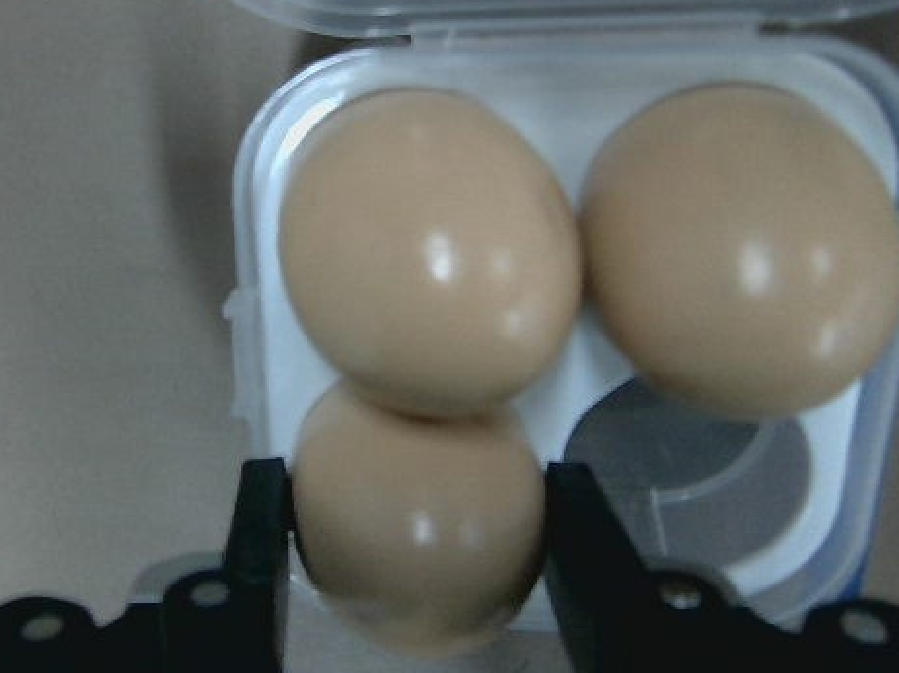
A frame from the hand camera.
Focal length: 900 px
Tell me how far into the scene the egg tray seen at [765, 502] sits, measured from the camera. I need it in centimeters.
16.4 centimeters

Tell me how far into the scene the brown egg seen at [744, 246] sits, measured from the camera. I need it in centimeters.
11.4 centimeters

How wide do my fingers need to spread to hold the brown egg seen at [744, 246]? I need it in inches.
1.6 inches

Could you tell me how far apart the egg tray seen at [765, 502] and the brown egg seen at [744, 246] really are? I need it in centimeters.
7.4 centimeters

